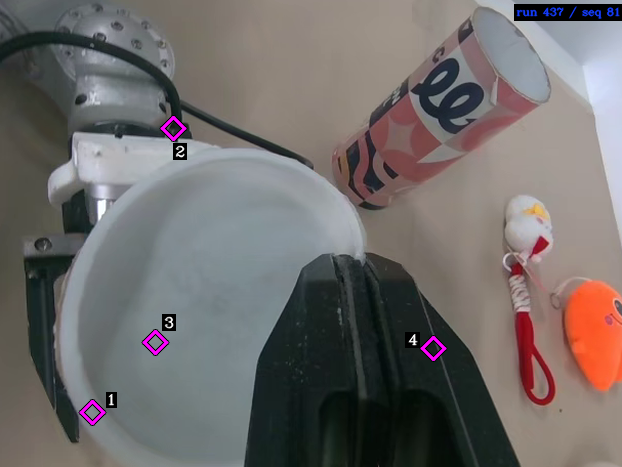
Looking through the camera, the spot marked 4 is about 63mm away.
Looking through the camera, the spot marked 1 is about 74mm away.
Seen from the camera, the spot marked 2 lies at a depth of 215mm.
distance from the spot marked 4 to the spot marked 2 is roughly 193mm
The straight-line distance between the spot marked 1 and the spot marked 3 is 21mm.
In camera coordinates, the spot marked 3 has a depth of 93mm.
